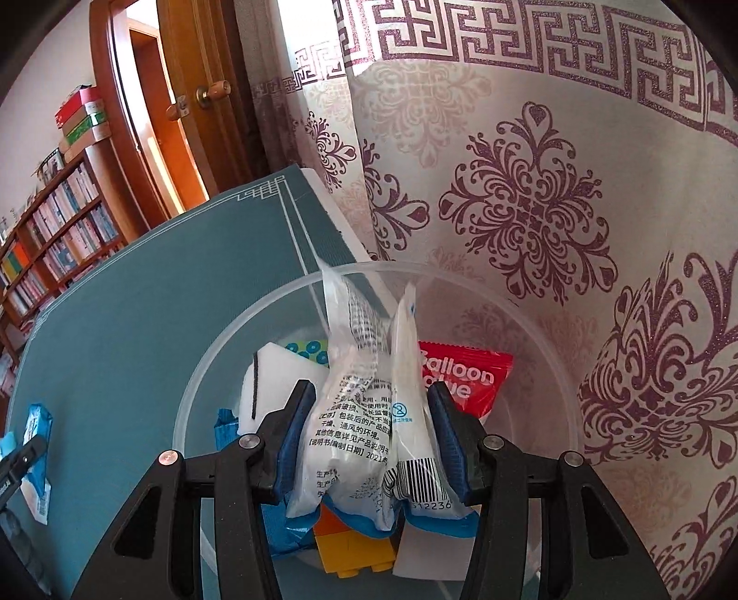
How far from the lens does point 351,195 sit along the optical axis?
336 millimetres

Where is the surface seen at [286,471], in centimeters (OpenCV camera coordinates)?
(-2.4, 4.6, 7.0)

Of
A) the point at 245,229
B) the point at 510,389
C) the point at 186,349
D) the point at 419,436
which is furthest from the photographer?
the point at 245,229

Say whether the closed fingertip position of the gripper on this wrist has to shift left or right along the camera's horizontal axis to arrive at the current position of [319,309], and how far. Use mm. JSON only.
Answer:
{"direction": "left", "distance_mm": 37}

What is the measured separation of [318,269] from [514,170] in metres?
0.182

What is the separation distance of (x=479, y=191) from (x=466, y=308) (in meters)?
0.080

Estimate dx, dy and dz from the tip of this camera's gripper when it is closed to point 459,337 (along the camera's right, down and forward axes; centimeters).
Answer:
(5.9, -2.0, 5.5)

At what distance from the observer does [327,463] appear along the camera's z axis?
73mm

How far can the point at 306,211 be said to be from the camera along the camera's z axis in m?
0.329

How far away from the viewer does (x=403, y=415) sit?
0.081 metres

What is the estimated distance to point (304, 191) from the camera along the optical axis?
0.370 m

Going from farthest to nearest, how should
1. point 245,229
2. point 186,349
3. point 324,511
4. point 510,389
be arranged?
point 245,229 → point 186,349 → point 510,389 → point 324,511

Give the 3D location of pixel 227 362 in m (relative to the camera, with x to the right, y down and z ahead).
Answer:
(-0.094, 0.033, 0.169)

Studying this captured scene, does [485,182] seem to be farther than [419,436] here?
Yes

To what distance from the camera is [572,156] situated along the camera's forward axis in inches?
4.16

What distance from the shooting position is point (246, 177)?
74.2 cm

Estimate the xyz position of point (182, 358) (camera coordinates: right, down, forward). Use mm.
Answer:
(-163, 40, 206)

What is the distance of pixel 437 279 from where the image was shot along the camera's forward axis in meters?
0.184

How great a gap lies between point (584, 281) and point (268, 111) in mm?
943

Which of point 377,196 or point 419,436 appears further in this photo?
point 377,196

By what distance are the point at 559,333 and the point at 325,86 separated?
32.8 centimetres

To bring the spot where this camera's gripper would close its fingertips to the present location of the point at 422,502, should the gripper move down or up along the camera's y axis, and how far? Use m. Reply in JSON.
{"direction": "down", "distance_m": 0.018}

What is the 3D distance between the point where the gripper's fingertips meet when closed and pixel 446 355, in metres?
0.039

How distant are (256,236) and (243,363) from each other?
189 mm

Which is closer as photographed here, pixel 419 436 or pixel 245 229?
pixel 419 436

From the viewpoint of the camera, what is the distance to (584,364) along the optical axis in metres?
0.130

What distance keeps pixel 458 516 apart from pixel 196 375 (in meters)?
0.165
